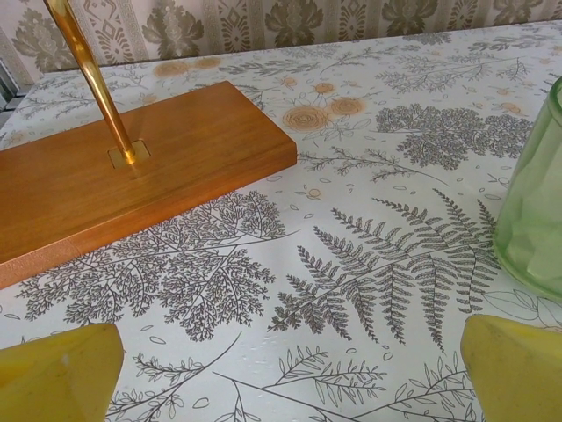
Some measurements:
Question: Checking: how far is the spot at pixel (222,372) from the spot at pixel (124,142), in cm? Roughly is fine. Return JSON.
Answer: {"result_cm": 17}

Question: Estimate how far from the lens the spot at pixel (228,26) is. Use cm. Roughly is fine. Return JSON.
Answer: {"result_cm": 39}

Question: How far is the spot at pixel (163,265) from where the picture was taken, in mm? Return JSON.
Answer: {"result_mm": 200}

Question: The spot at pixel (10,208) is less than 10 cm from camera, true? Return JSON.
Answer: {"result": false}

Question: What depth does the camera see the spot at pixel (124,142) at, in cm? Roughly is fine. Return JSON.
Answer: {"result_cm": 24}

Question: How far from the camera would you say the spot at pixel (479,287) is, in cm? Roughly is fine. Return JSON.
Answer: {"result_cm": 18}

